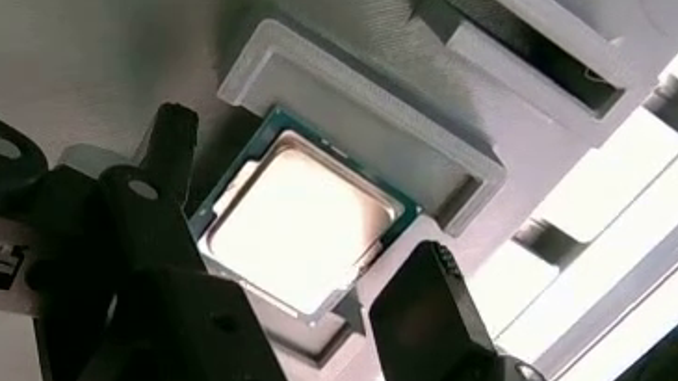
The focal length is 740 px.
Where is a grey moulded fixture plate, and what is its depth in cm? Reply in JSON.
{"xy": [385, 129], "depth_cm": 14.1}
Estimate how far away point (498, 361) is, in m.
0.12
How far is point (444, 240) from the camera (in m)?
0.16
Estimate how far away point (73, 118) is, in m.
0.15
